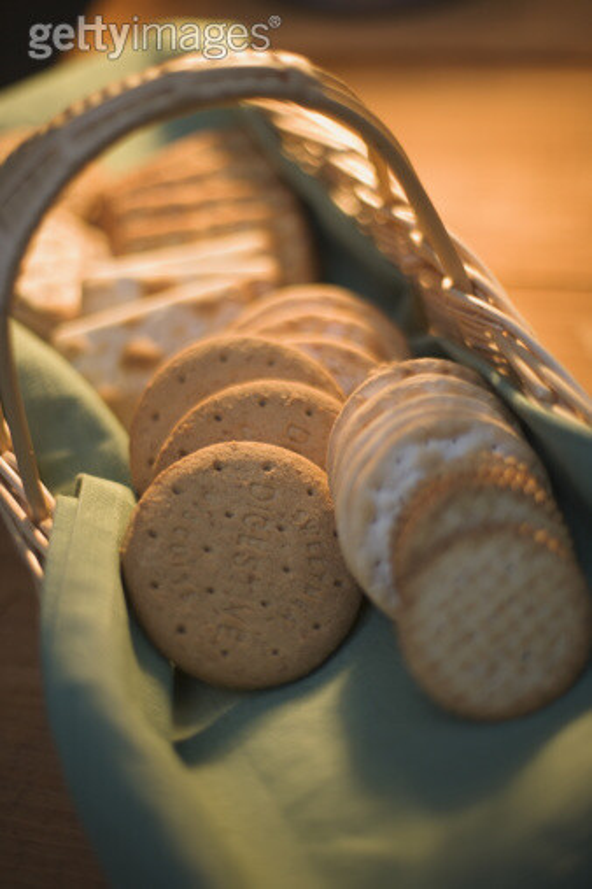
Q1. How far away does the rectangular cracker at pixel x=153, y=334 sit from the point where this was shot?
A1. 47.2 cm

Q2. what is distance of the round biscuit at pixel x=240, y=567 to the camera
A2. 36.6 cm

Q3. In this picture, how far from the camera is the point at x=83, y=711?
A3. 32.9 cm

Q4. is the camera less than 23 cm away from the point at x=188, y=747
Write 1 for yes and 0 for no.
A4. 0

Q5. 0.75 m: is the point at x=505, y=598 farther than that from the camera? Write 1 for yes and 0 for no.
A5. 0

